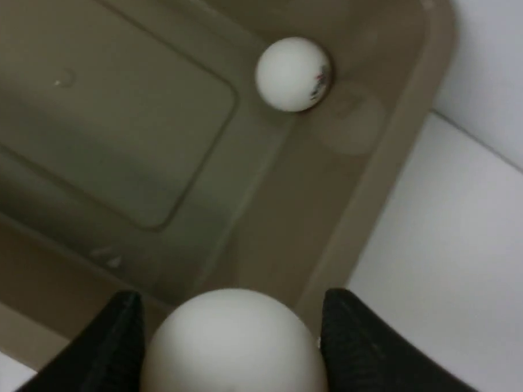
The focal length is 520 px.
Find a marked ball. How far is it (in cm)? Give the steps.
Position in the image: (293, 74)
Opposite edges: (265, 102), (321, 47)
Apparent size = √((321 − 265)² + (102 − 47)²) = 78 px
Real size ≈ 4.0 cm
Distance = focal length × real size ÷ apparent size = 520 × 4.0 ÷ 78 = 26.7 cm
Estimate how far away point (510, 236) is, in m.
0.324
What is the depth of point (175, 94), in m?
0.291
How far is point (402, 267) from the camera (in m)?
0.306
